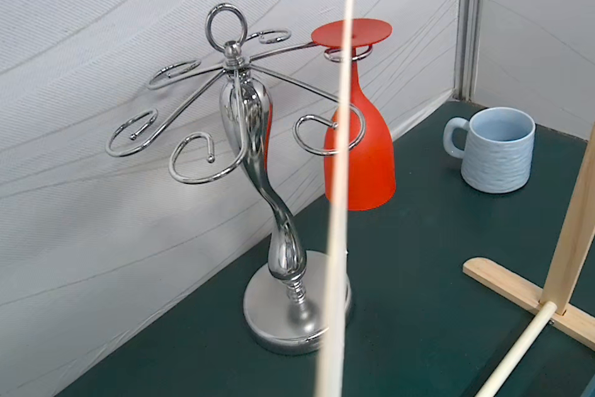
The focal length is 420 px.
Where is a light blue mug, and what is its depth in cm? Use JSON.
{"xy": [496, 156], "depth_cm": 61.2}
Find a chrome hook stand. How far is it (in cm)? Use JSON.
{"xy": [282, 311], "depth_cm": 53.6}
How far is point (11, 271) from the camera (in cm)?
41.3
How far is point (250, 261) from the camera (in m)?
0.625
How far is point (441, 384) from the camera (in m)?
0.464
